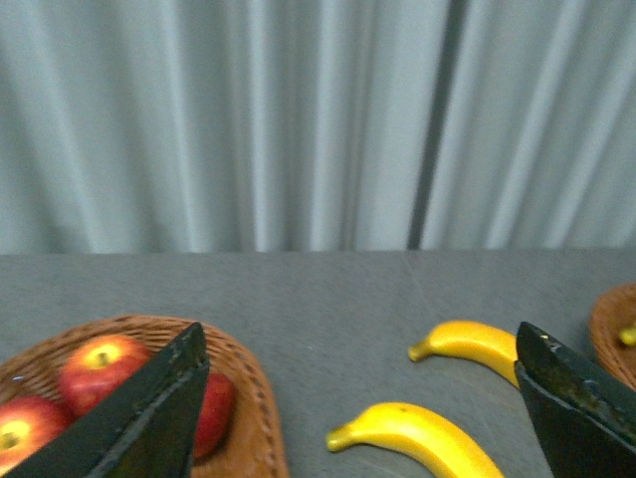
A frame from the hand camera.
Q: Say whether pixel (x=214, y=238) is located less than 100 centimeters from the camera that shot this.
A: yes
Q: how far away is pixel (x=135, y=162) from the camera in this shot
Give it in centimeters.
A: 55.6 centimeters
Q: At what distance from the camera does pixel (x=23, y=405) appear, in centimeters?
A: 27.1 centimeters
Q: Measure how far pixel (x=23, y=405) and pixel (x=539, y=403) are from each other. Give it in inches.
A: 12.7 inches
